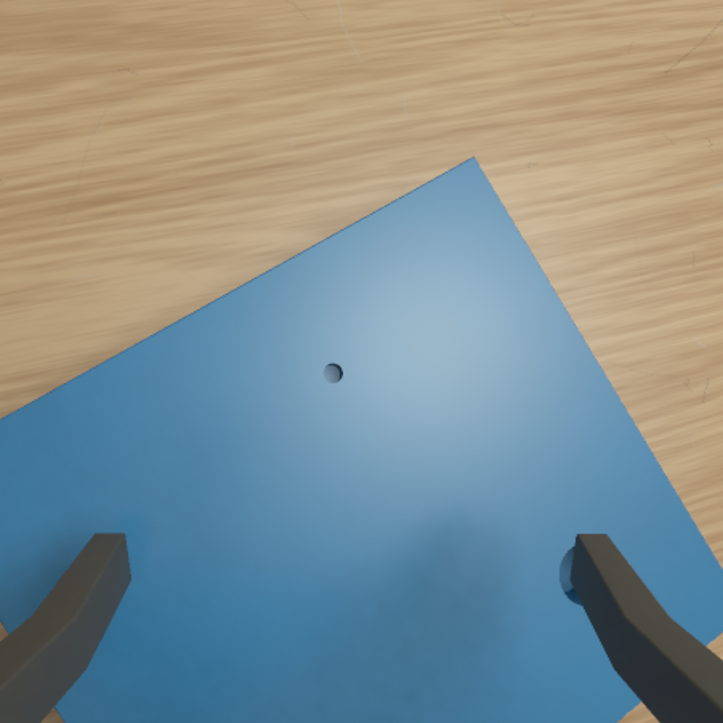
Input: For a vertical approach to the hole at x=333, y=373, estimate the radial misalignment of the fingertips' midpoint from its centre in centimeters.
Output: 4.8
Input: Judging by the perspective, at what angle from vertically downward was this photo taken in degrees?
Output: 14
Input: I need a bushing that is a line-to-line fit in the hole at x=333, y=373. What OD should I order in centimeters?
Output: 0.6
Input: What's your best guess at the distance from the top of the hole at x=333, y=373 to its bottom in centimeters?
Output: 0.5
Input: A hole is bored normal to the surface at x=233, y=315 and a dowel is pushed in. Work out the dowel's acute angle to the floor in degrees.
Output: 90
